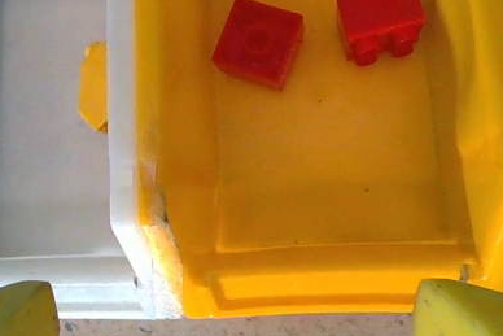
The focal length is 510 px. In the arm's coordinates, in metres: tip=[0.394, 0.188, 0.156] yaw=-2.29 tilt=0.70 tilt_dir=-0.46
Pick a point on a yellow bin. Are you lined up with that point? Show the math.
Yellow bin: pixel (489, 127)
Where the gripper would land, going straight down: (289, 267)
Offset right in the image ≈ 0.065 m
Offset up in the image ≈ 0.042 m
Image right, in the arm's axes = (cos(yaw), sin(yaw)) = (cos(-2.29), sin(-2.29)) = (-0.659, -0.752)
Image up, in the arm's axes = (-sin(yaw), cos(yaw)) = (0.752, -0.659)
Move = offset right * image right + offset up * image up = 0.065 * (-0.659, -0.752) + 0.042 * (0.752, -0.659) = (-0.011, -0.077) m
Goal = tip + move = (0.394, 0.188) + (-0.011, -0.077) = (0.383, 0.111) m
Length of the move = sqrt((-0.011)^2 + (-0.077)^2) = 0.078 m
Lined up (within 0.02 m)? 0.078 >= 0.02, so no
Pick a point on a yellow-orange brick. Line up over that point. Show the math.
Yellow-orange brick: pixel (92, 87)
Where the gripper would land, going straight down: (289, 267)
Offset right in the image ≈ -0.087 m
Offset up in the image ≈ 0.077 m
Image right, in the arm's axes = (cos(yaw), sin(yaw)) = (cos(-2.29), sin(-2.29)) = (-0.659, -0.752)
Image up, in the arm's axes = (-sin(yaw), cos(yaw)) = (0.752, -0.659)
Move = offset right * image right + offset up * image up = -0.087 * (-0.659, -0.752) + 0.077 * (0.752, -0.659) = (0.115, 0.015) m
Goal = tip + move = (0.394, 0.188) + (0.115, 0.015) = (0.509, 0.203) m
Length of the move = sqrt(0.115^2 + 0.015^2) = 0.116 m
Lined up before moving (within 0.02 m)? 0.116 >= 0.02, so no
